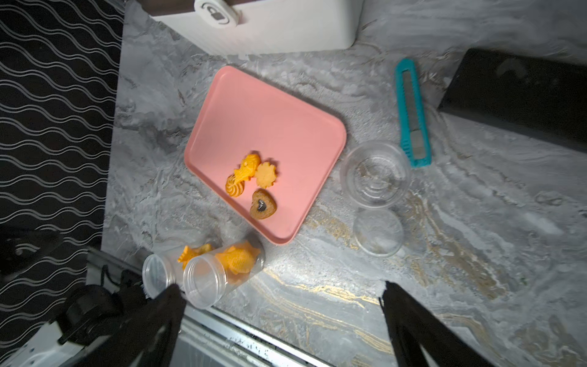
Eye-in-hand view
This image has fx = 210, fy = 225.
The distance separating the pink tray seen at (253, 111) from the fingertips is 353 millimetres.
Along the tool axis, the teal box cutter seen at (413, 113) sits beyond the tool tip by 225 millimetres.
Reaching the black box seen at (515, 94) means the fingers travel 250 millimetres to the right, 65 millimetres up and 178 millimetres forward.
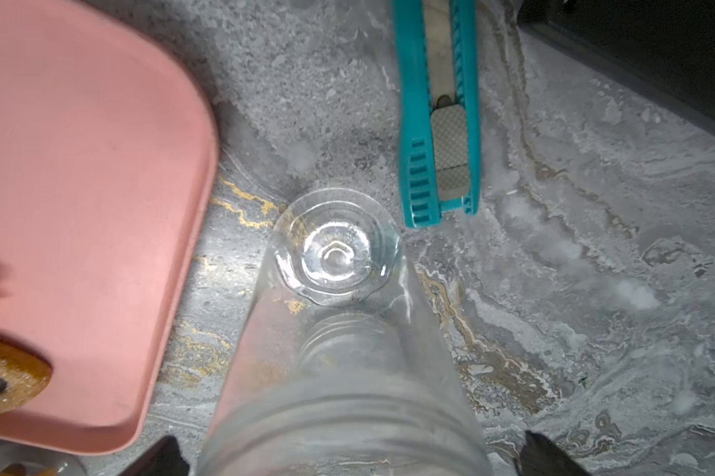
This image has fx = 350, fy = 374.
The distance separating the teal utility knife seen at (438, 92) from the fingertips is 122 millimetres.
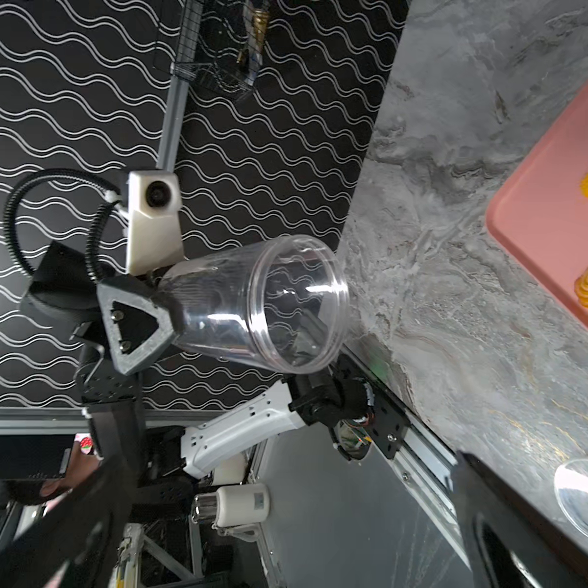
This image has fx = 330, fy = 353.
The distance separating the tray seen at (551, 204) from the fingertips is 411 millimetres.
